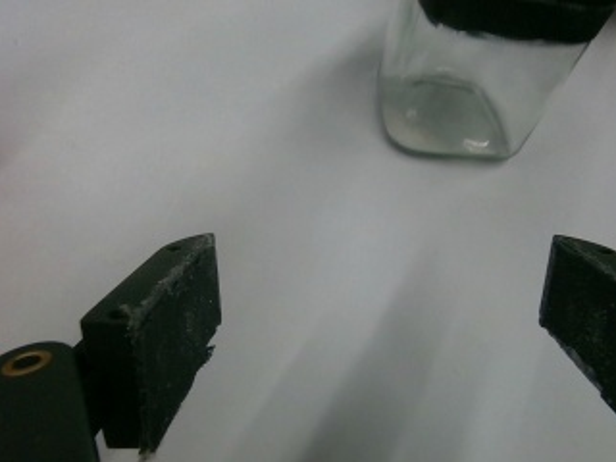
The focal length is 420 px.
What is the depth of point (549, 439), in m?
0.14
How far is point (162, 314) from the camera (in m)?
0.07
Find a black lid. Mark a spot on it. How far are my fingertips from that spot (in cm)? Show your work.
Where the fingertips would meet: at (379, 258), depth ≈ 11.4 cm
Black lid: at (566, 22), depth ≈ 14.8 cm
Ahead = object depth − fingertip depth = 14.8 − 11.4 = 3.4 cm
Right of the fingertips ≈ 7.0 cm
Down from the fingertips ≈ -8.2 cm
Distance = √(ahead² + right² + down²) = √(3.4² + 7.0² + (-8.2)²) = 11.3 cm
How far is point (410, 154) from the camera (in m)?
0.21
